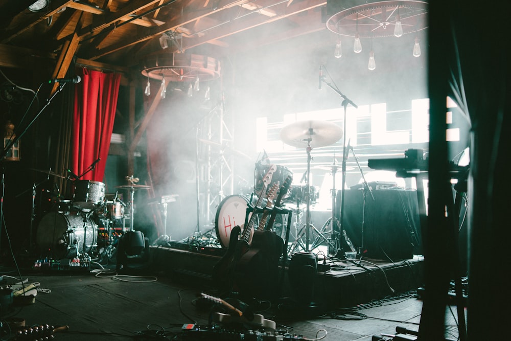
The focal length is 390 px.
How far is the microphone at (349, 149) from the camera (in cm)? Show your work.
Edge pixels: (350, 139), (346, 161)
True size across the line of sight ≈ 30.0 cm
Size in pixels = sqrt((350 - 346)^2 + (161 - 139)^2) = 22 px
Depth = focal length * true size / size in pixels = 390 * 30.0 / 22 = 531.8 cm
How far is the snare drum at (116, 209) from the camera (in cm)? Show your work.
Edge pixels: (106, 209), (124, 209)
True size across the line of sight ≈ 30.8 cm
Size in pixels = 124 - 106 = 18 px
Depth = focal length * true size / size in pixels = 390 * 30.8 / 18 = 667.3 cm
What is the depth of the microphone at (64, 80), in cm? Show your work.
Edge pixels: (48, 80), (81, 80)
True size across the line of sight ≈ 26.8 cm
Size in pixels = 81 - 48 = 33 px
Depth = focal length * true size / size in pixels = 390 * 26.8 / 33 = 316.7 cm
